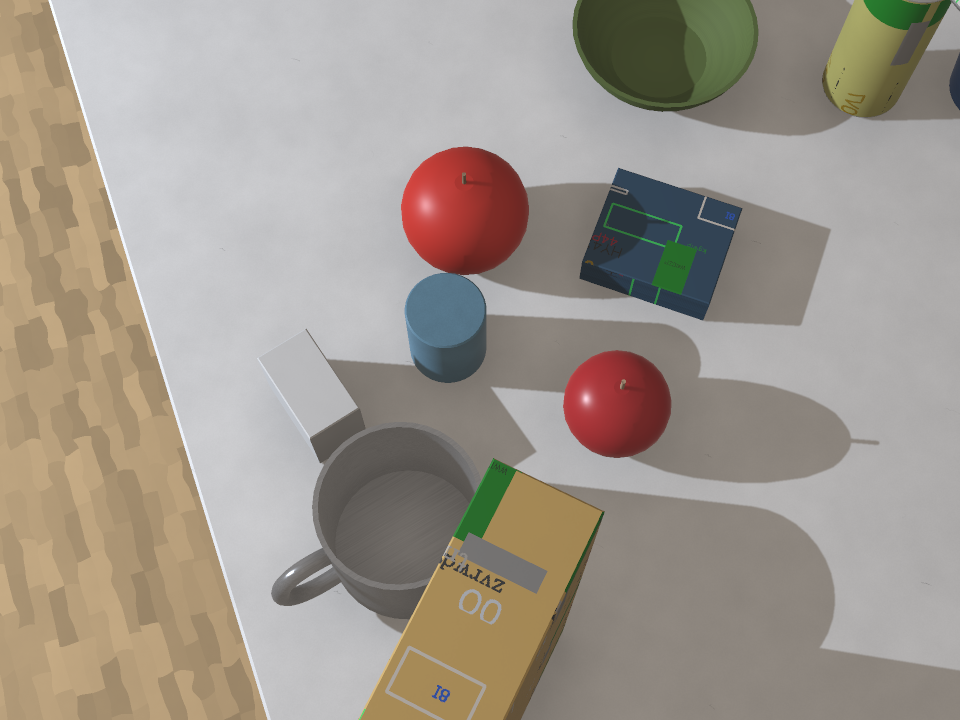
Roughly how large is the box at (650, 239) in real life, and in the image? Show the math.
True size ≈ 8.2 cm
Opposite edges: (597, 222), (722, 264)
Size in pixels = √((722 − 597)² + (264 − 222)²) = 132 px
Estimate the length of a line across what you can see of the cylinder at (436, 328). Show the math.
True size ≈ 4.5 cm
Opposite edges: (407, 328), (485, 328)
Size in pixels = 485 − 407 = 78 px
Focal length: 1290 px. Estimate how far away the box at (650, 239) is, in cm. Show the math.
Distance from the camera = focal length × true size ÷ size in pixels = 1290 × 8.2 ÷ 132 = 80.1 cm
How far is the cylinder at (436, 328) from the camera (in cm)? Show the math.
Distance from the camera = focal length × true size ÷ size in pixels = 1290 × 4.5 ÷ 78 = 74.4 cm
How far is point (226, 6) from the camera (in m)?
0.904
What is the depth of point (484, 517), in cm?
48.5
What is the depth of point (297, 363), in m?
0.755
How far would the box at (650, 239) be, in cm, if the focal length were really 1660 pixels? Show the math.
Distance from the camera = focal length × true size ÷ size in pixels = 1660 × 8.2 ÷ 132 = 103.1 cm
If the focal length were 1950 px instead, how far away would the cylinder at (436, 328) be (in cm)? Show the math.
Distance from the camera = focal length × true size ÷ size in pixels = 1950 × 4.5 ÷ 78 = 112.5 cm
